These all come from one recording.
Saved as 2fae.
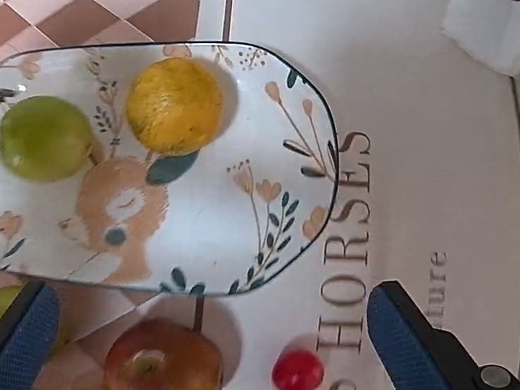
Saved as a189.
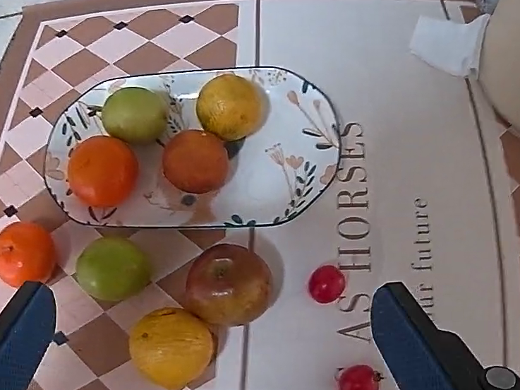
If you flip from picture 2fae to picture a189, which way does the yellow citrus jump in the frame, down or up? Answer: down
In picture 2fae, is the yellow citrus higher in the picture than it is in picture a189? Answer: yes
